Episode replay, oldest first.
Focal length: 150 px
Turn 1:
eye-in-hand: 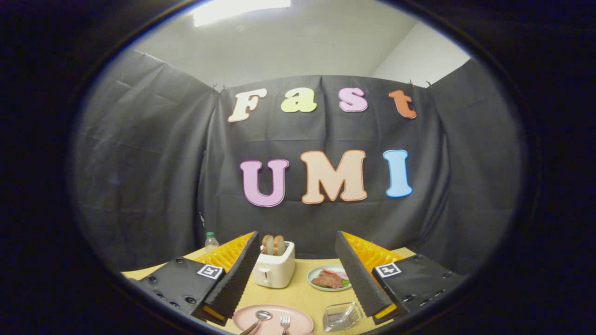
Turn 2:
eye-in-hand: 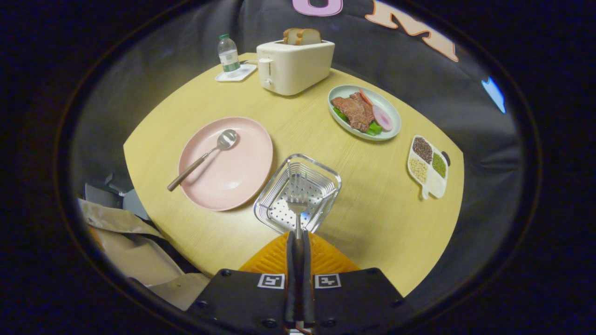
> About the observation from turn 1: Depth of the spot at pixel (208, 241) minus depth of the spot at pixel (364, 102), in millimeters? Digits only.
-323
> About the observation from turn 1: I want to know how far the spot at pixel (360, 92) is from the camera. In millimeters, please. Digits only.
782
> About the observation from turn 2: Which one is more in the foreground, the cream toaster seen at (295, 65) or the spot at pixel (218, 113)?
cream toaster seen at (295, 65)
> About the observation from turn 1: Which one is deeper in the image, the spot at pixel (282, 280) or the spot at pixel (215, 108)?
spot at pixel (215, 108)
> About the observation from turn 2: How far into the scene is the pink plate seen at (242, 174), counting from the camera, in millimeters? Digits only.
293
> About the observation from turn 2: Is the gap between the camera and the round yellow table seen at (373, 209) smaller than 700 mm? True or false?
True.
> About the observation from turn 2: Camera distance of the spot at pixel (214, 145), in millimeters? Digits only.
309
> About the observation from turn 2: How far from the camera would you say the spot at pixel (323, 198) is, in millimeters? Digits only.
284
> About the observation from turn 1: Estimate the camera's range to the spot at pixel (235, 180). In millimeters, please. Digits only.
835
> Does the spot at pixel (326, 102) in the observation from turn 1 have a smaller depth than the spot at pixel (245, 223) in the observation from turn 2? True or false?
False.
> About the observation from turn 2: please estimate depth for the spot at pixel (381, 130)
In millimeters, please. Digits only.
325
